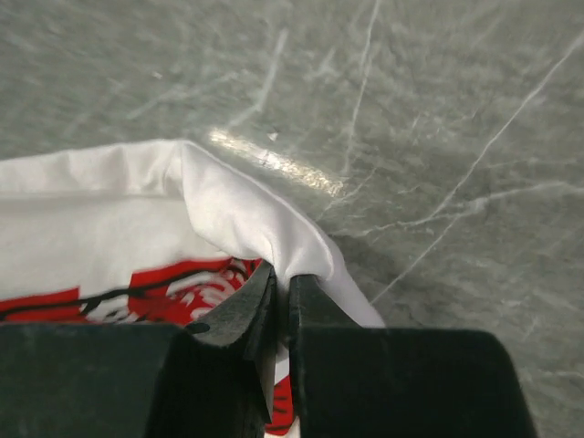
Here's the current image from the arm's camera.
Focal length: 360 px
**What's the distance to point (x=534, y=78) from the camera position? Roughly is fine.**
Roughly 356 mm from the viewpoint.

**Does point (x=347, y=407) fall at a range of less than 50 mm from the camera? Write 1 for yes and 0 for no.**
1

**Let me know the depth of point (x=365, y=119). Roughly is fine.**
It's 392 mm away.

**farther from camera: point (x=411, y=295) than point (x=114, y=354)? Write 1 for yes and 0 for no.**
1

